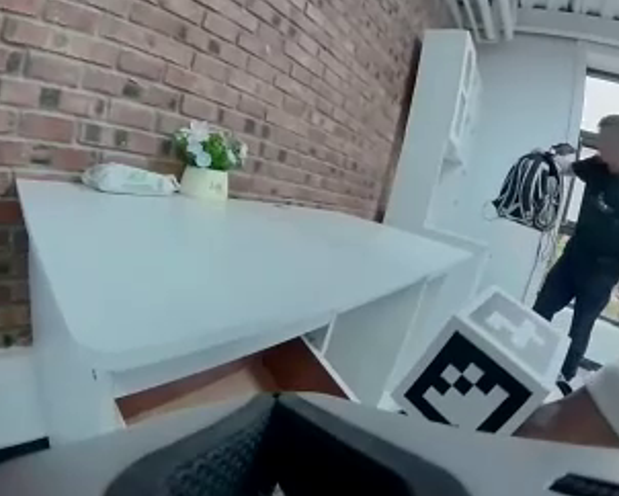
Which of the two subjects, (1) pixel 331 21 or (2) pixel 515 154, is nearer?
(1) pixel 331 21

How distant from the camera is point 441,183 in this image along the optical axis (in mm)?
2048

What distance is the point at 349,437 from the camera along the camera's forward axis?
79 mm

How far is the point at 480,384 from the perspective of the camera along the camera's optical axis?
122 millimetres

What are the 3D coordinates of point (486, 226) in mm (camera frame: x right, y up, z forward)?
(1565, 188, 2591)

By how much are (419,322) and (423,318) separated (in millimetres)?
23

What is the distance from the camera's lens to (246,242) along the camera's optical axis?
40.5 centimetres

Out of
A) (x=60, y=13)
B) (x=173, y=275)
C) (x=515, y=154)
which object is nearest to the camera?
(x=173, y=275)

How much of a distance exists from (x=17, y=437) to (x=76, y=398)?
65.4cm

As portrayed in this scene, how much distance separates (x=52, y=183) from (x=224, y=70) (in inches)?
21.03

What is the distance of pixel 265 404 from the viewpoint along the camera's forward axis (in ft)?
0.323

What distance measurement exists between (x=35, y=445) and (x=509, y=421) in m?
1.000

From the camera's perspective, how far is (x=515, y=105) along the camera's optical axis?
7.835 feet

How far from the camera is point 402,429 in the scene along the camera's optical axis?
0.277 feet

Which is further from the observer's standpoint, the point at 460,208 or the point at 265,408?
the point at 460,208

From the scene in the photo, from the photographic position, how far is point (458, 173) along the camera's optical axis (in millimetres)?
2173

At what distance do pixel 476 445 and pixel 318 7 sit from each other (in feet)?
4.182

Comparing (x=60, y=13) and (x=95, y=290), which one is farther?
(x=60, y=13)

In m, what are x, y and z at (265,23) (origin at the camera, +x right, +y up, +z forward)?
(-0.116, 0.680, 0.808)

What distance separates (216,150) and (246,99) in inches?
10.55

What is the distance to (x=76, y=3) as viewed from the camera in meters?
0.414

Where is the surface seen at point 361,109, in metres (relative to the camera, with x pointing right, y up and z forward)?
(0.255, 0.647, 1.388)

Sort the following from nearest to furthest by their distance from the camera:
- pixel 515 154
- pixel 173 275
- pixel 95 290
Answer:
1. pixel 95 290
2. pixel 173 275
3. pixel 515 154
